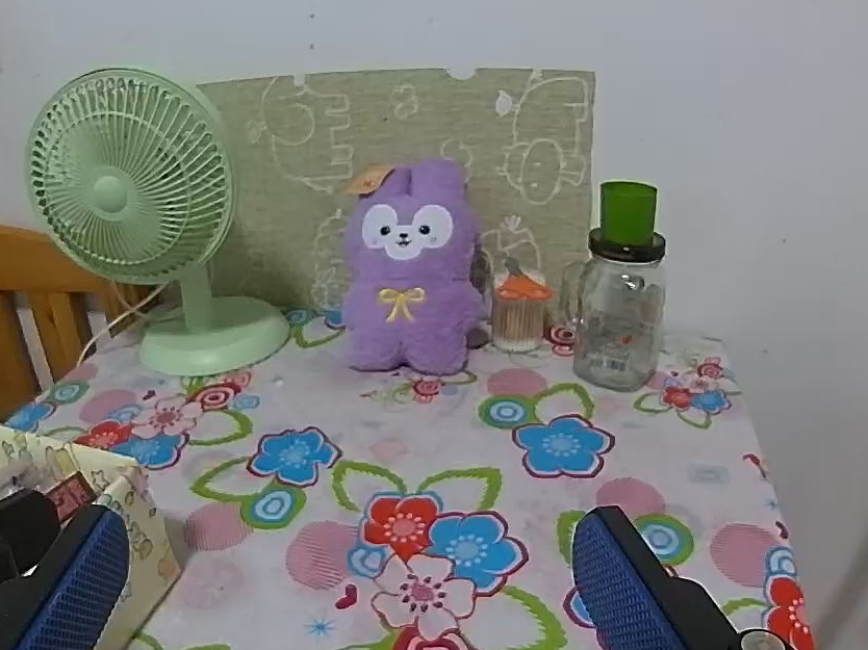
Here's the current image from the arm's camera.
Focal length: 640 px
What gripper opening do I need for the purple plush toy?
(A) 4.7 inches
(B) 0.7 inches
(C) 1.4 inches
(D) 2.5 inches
A

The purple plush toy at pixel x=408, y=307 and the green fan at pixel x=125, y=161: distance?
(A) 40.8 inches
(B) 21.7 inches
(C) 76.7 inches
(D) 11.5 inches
D

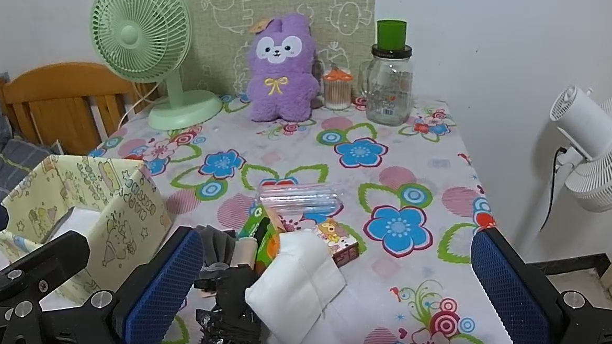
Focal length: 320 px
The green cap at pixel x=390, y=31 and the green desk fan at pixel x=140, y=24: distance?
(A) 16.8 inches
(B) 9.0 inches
A

